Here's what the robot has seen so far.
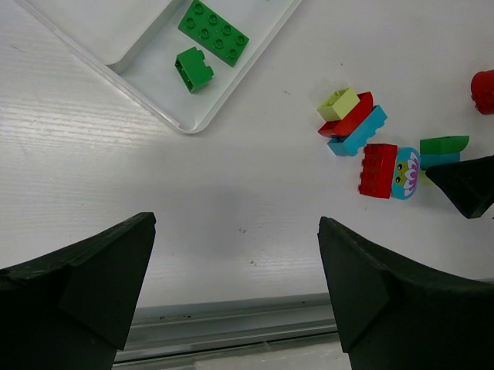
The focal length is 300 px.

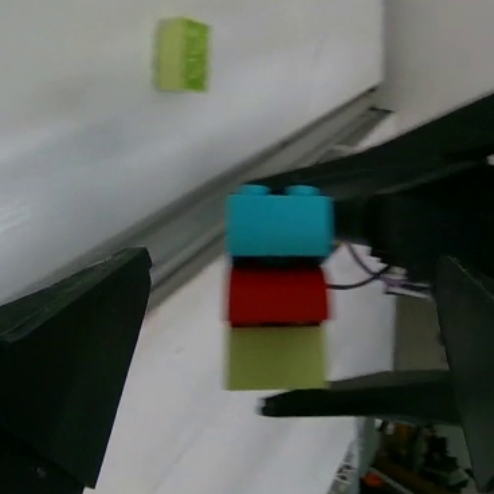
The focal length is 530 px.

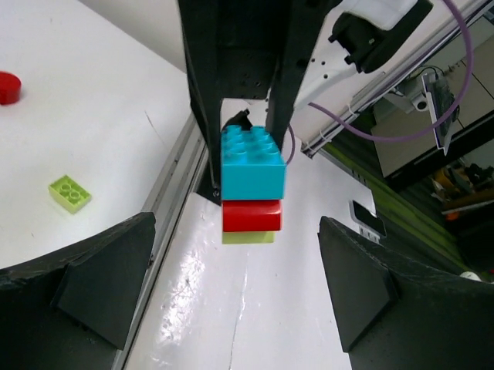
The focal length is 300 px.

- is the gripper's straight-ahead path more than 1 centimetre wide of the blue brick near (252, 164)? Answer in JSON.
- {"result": true}
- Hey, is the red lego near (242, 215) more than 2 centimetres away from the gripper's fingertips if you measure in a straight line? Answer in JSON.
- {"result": false}
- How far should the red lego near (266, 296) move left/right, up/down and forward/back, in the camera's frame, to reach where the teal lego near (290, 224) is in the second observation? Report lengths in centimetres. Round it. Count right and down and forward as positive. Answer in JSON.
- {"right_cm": 1, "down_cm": -2, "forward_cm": 0}
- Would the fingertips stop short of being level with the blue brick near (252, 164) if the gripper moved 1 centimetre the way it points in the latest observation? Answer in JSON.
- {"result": true}
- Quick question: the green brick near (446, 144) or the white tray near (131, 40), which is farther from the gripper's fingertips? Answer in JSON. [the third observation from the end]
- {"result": "green brick"}
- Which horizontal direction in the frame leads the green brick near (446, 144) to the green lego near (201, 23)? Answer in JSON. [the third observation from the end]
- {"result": "left"}
